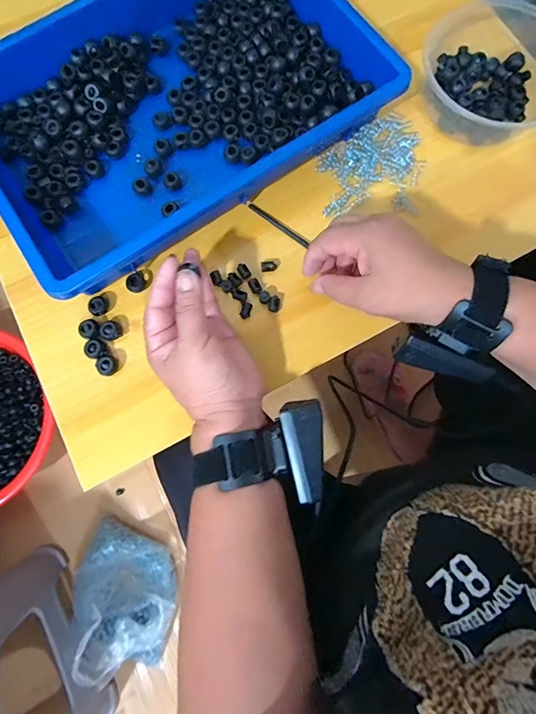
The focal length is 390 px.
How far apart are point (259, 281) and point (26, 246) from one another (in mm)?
189

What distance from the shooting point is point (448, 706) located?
0.565ft

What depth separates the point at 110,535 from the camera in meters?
0.738

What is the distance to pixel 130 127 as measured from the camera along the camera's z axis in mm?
360

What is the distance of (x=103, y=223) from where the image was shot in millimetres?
353

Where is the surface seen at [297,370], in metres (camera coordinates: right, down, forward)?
(0.025, 0.009, 0.344)

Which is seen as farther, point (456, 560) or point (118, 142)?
point (118, 142)

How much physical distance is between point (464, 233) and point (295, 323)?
181 millimetres

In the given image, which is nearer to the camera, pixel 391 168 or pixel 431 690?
pixel 431 690

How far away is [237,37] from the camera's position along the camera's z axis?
1.186 ft

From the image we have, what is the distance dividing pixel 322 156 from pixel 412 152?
0.087 metres

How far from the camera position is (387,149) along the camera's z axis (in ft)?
1.206

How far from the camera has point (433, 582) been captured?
0.781 feet

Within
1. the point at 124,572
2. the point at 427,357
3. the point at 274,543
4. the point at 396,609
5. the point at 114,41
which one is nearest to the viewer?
the point at 396,609

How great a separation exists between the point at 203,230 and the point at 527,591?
33.5 centimetres

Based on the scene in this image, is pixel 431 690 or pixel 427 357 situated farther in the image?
pixel 427 357

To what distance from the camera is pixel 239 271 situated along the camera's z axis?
1.142 ft

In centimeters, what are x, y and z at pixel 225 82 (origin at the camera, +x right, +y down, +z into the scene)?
(-4.2, -27.1, 35.8)

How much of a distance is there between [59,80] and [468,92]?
0.396 metres

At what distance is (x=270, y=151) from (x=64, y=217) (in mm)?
203

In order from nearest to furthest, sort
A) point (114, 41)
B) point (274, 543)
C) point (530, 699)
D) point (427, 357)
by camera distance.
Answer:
point (530, 699) → point (274, 543) → point (427, 357) → point (114, 41)

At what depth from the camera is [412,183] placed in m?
0.367

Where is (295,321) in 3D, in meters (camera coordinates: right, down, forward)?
(0.024, -0.034, 0.352)
